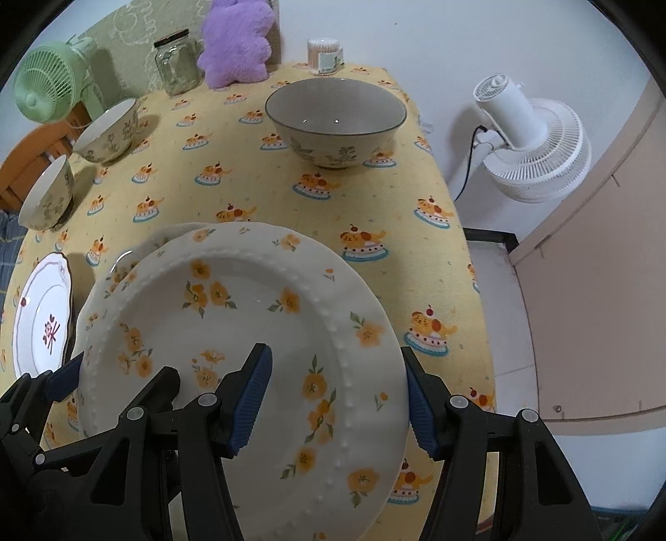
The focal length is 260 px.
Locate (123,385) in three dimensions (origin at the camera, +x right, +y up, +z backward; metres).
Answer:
(-0.134, -0.065, -0.115)

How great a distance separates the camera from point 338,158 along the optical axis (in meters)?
0.192

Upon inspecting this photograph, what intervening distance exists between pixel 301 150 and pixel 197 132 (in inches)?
7.92

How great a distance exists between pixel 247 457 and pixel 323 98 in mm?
308

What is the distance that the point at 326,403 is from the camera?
10.4 cm

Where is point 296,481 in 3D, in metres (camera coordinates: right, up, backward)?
(-0.016, -0.091, -0.093)

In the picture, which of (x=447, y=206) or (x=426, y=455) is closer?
(x=426, y=455)

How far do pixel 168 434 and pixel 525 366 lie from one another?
4.087ft

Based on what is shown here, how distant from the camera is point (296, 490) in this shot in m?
0.090

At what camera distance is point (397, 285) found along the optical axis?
0.193 metres

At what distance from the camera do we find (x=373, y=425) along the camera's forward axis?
87 mm

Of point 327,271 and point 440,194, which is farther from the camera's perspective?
point 440,194

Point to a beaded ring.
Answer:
(249,333)

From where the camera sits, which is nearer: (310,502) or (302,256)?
(310,502)

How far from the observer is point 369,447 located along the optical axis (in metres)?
0.083

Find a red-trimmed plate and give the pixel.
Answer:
(42,320)

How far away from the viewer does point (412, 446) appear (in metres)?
0.146

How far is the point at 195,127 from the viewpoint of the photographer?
274 millimetres

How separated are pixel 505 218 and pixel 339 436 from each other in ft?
3.828

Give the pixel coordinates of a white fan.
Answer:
[532, 141]
